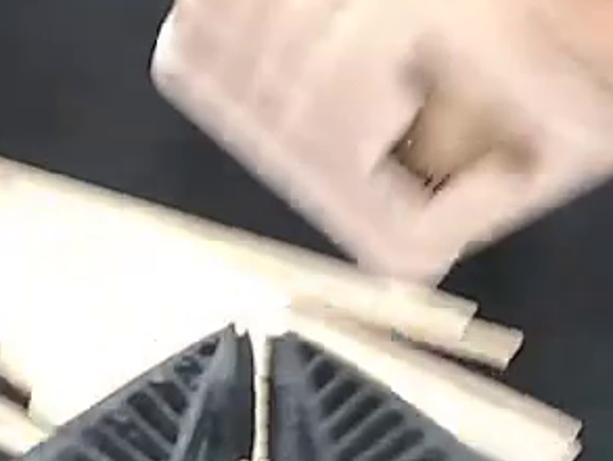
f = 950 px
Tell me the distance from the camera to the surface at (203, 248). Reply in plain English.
Estimated at 337 millimetres.
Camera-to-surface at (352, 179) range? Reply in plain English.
It's 325 millimetres away.
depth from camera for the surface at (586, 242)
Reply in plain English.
374 millimetres, roughly.
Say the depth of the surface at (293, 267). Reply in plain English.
That's 343 millimetres.
